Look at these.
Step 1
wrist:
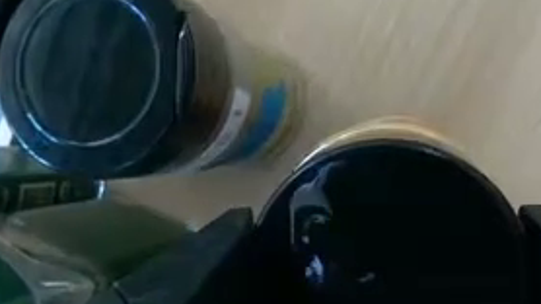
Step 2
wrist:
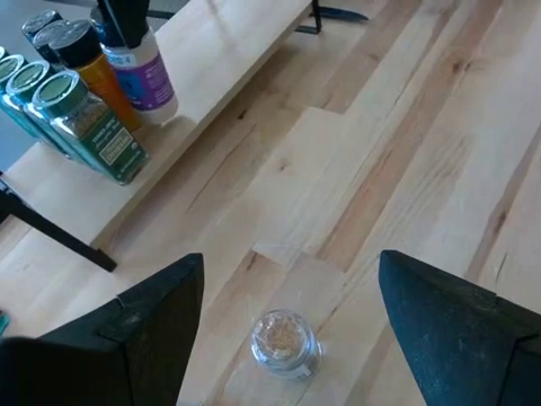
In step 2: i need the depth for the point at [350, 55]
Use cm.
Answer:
45.2
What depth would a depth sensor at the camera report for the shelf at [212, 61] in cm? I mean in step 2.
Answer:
44.2
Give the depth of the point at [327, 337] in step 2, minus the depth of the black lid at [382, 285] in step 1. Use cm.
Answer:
18.6
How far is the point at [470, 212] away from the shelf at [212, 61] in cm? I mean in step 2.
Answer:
32.6
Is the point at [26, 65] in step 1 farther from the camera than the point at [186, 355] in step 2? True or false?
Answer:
True.
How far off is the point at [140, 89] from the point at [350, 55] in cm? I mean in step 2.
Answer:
25.8
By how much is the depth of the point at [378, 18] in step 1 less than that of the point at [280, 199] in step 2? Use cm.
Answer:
14.8
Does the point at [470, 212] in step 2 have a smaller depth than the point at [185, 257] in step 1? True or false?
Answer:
False.
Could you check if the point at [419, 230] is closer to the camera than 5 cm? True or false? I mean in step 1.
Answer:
False.
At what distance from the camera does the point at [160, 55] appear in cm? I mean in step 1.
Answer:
12.1
